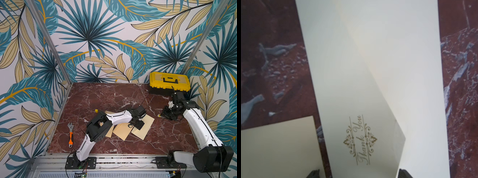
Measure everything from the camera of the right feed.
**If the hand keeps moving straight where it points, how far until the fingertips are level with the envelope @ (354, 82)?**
Only counting the approach direction, the envelope @ (354, 82) is forward of the fingertip plane by 3.2 centimeters.

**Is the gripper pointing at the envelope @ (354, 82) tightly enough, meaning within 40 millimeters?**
no

